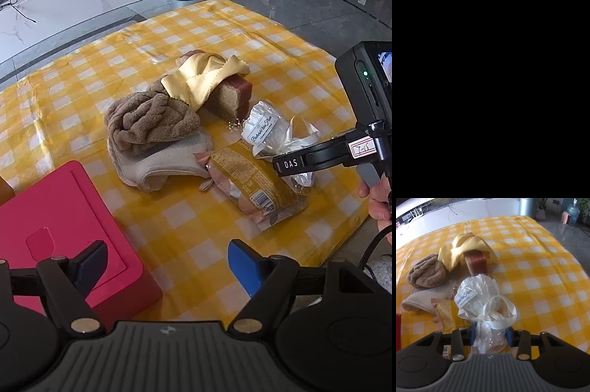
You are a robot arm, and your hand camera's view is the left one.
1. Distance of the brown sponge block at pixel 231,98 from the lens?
About 0.331 m.
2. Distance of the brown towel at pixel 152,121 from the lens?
About 0.312 m.
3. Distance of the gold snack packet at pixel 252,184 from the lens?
About 0.280 m.
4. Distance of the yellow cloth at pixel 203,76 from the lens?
About 0.329 m.
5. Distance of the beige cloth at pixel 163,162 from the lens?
About 0.307 m.
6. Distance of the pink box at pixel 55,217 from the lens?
About 0.194 m.
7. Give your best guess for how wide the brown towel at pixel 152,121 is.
About 0.104 m.
